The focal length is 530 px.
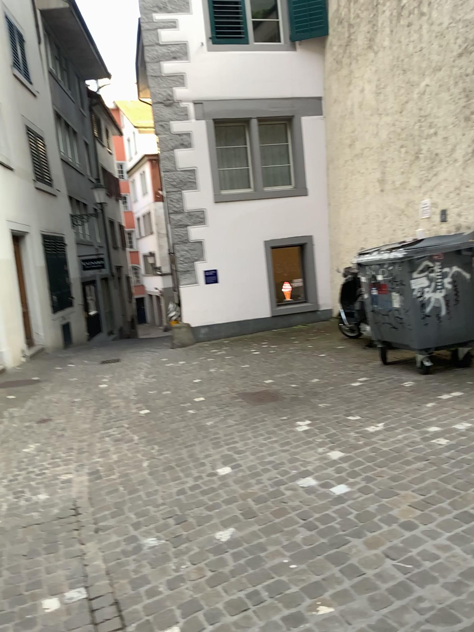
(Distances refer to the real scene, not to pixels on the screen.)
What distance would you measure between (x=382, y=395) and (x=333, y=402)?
0.44 m

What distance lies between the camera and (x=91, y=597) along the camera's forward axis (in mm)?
2445

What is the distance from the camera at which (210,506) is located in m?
3.10

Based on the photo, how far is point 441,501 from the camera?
2.67 m

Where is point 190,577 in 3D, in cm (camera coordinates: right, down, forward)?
(-21, 124, 243)

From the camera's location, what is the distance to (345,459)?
340 cm

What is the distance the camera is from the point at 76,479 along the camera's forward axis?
3834 millimetres

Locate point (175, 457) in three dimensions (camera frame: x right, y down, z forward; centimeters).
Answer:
(-46, 113, 402)

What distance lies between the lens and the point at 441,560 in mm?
2209

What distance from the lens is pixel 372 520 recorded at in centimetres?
260

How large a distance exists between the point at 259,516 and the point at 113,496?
1122 millimetres

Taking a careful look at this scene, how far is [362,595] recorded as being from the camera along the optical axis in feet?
6.89

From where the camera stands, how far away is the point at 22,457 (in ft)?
14.3

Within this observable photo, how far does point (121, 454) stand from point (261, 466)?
1.31 m

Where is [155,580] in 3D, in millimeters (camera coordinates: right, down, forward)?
(-378, 1274, 2471)

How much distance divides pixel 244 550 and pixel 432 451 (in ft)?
4.56
